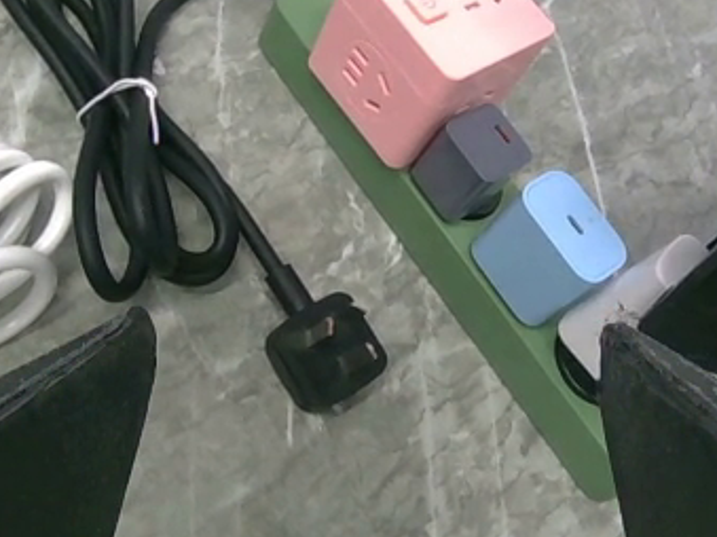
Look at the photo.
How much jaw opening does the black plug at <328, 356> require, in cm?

about 3.7 cm

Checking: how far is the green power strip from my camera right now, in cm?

about 32.0 cm

